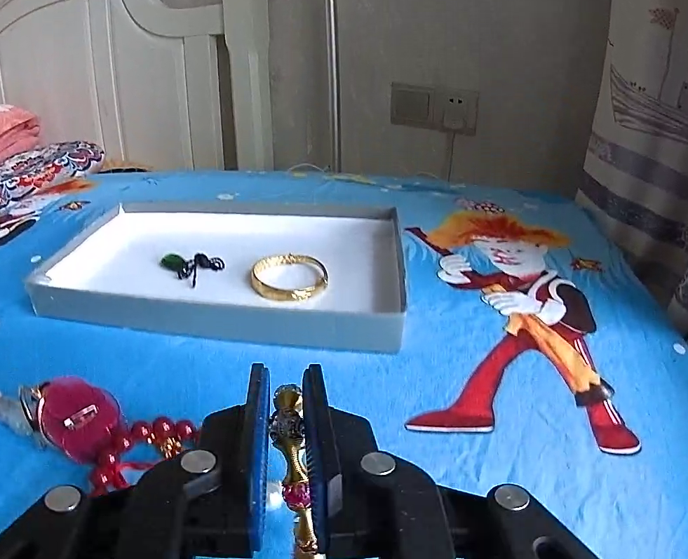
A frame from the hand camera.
Question: Work out how far the spot at [165, 46] is from the camera's viewpoint. [mm]
Answer: 852

Question: Along the viewing direction, how far away is the spot at [166, 488] in mm?
Answer: 60

Question: I'm trying to tell which is farther from the camera, the spot at [618, 243] or the spot at [39, 337].
Answer: spot at [618, 243]

Question: Depth to the spot at [630, 419], please. [mm]
Answer: 226

Question: How far is the spot at [220, 313] from where the picture was taken in mm?
Answer: 273

Question: How far does the camera sit from the spot at [4, 88] in mm?
Answer: 1069

